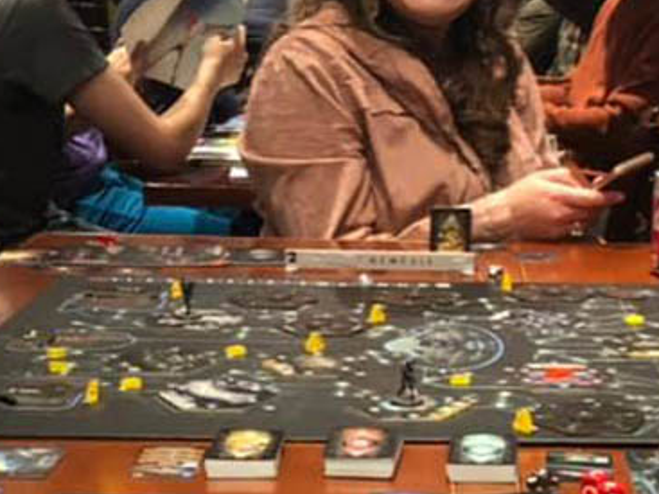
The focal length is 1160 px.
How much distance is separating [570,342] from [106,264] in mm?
740

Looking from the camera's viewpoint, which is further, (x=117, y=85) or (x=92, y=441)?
(x=117, y=85)

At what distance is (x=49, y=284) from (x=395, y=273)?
1.57ft

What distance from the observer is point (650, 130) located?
9.68ft

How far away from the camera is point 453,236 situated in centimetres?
175

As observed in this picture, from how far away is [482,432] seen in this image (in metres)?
1.05

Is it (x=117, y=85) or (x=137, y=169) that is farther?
(x=137, y=169)

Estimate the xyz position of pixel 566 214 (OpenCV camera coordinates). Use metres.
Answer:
(0.39, -0.05, 1.87)

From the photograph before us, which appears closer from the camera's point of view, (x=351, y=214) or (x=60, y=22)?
(x=351, y=214)

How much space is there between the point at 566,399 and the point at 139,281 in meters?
0.71

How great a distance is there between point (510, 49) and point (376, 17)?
0.31 metres

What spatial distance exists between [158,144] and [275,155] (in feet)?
1.80

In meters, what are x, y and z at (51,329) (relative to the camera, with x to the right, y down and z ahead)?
(-0.32, 0.10, 1.40)

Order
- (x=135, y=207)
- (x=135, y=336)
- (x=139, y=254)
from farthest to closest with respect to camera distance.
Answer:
(x=135, y=207)
(x=139, y=254)
(x=135, y=336)

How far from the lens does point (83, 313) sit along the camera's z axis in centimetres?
147

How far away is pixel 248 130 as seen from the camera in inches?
81.7

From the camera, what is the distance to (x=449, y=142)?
2.11 meters

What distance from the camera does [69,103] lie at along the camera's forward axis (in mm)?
2490

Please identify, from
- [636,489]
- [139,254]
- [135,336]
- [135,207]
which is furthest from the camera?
[135,207]

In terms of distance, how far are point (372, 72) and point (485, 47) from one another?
278mm

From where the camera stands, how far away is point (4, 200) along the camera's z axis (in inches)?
97.6

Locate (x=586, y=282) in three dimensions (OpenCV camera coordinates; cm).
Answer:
(36, 5, 160)

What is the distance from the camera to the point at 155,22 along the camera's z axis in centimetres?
283
